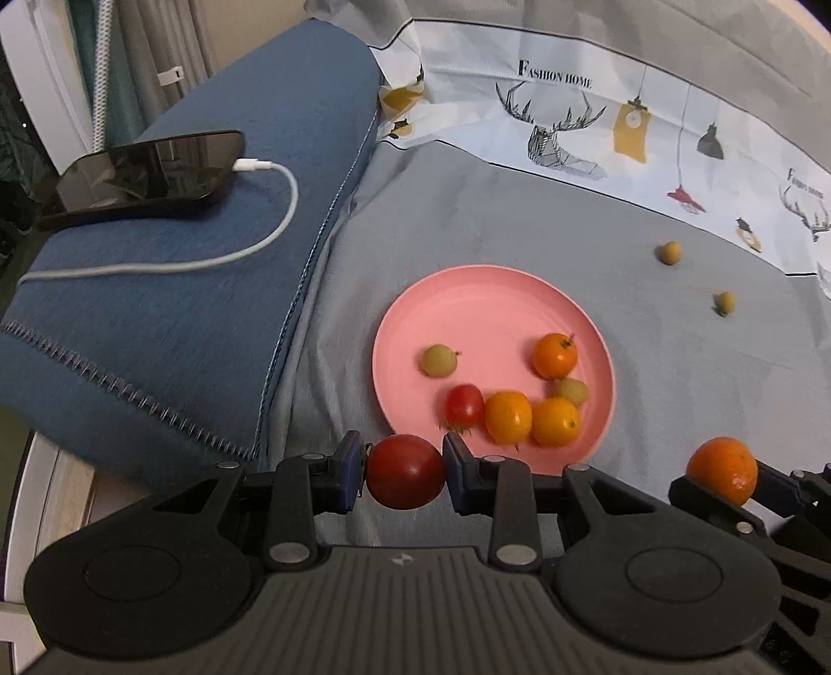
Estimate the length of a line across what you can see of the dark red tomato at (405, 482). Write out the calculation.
Physical span ≈ 2.7 cm
Opposite edges: (405, 434), (405, 509)
Span in pixels = 509 - 434 = 75 px
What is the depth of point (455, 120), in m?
0.52
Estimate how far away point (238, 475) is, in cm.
8.9
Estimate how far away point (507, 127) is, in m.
0.51
